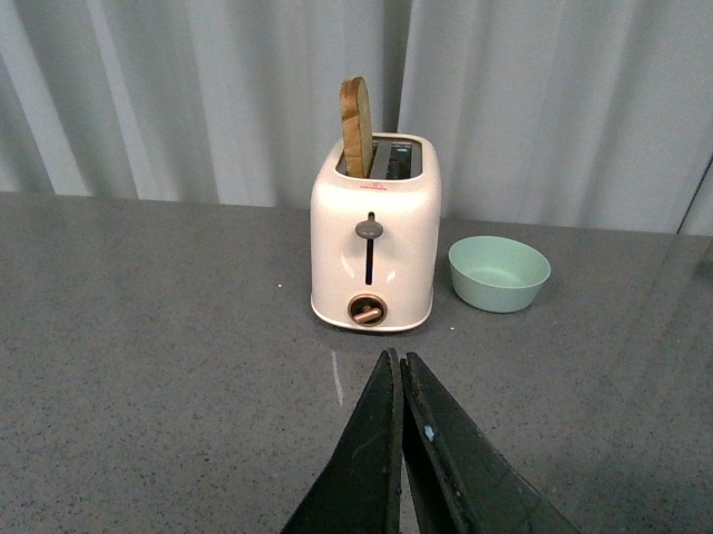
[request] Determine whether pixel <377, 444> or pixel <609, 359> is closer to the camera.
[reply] pixel <377, 444>
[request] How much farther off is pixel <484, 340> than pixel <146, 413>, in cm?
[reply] 9
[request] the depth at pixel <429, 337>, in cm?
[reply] 48
